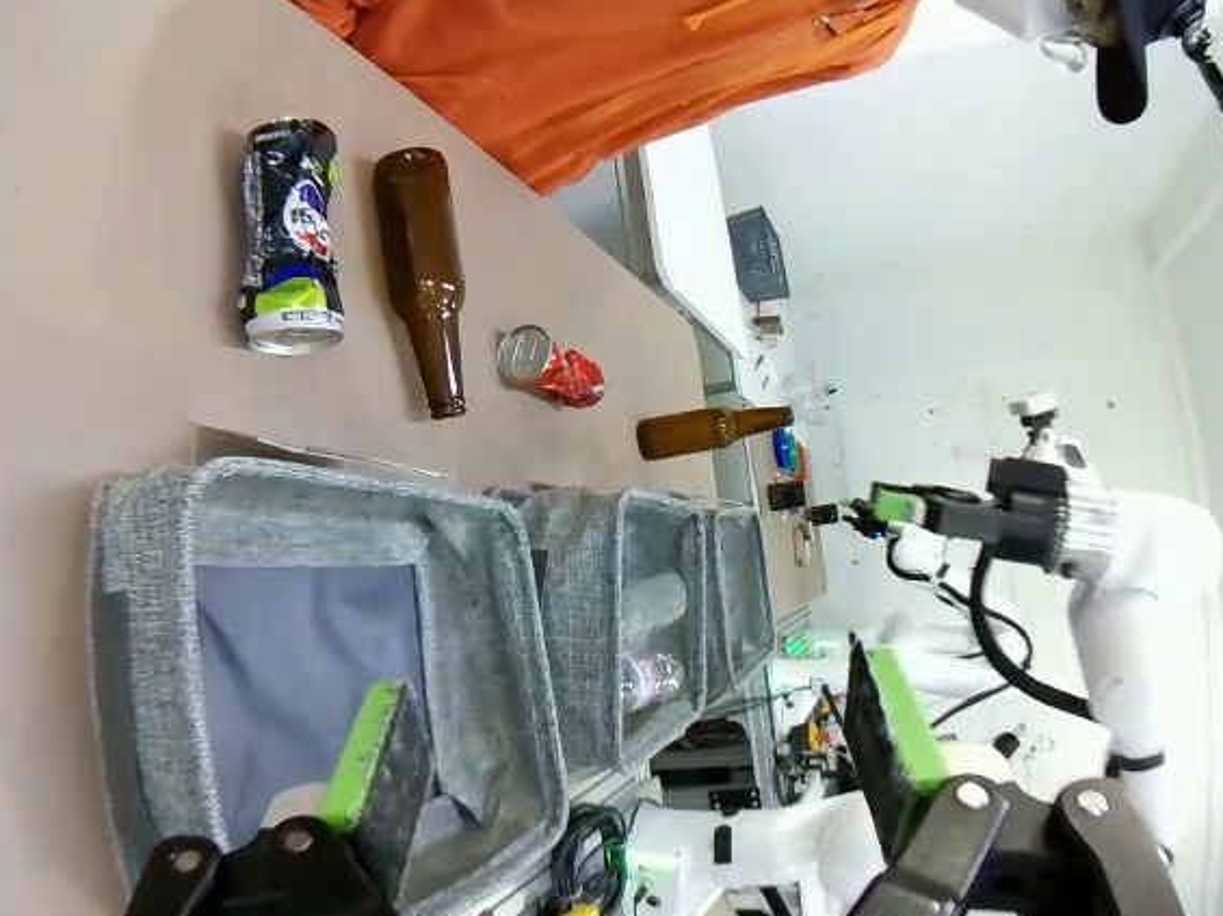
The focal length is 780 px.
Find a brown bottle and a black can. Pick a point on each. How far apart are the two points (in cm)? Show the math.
Brown bottle: pixel (423, 267), depth ~ 51.5 cm
Black can: pixel (288, 299), depth ~ 38.8 cm
Gap across the image ~ 6.6 cm
Depth gap = 51.5 - 38.8 = 12.7 cm
Distance = sqrt(gap across the image**2 + depth gap**2) = sqrt(6.6**2 + 12.7**2) = 14.3 cm
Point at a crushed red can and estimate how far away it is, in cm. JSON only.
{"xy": [533, 364], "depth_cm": 66.4}
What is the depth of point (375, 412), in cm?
50.7
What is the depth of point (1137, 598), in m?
0.579
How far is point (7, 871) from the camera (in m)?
0.217
